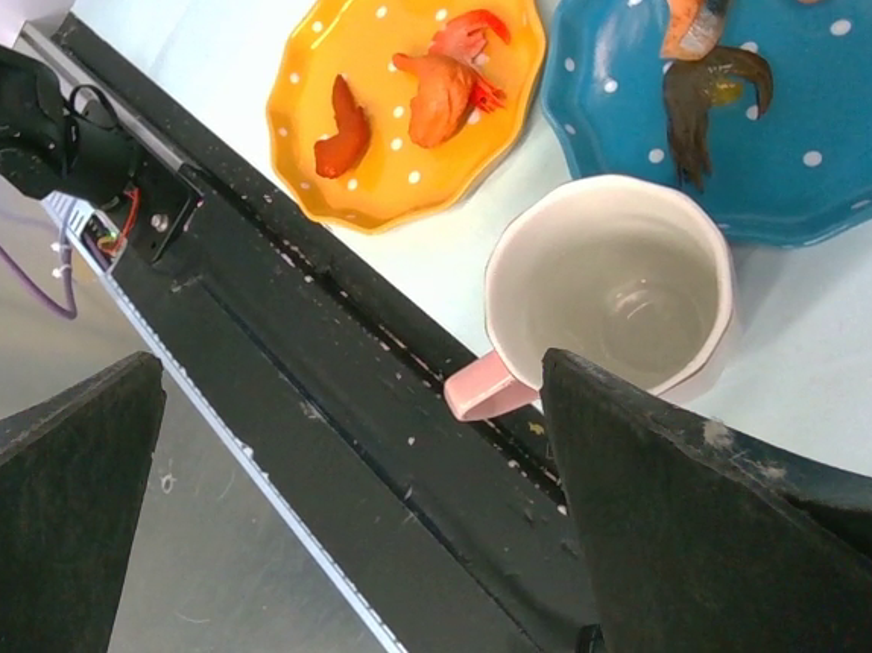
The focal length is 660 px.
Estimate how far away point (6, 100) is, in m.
0.45
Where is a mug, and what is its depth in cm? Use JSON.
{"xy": [609, 266], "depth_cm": 29.3}
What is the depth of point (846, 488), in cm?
7.1
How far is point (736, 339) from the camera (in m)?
0.30
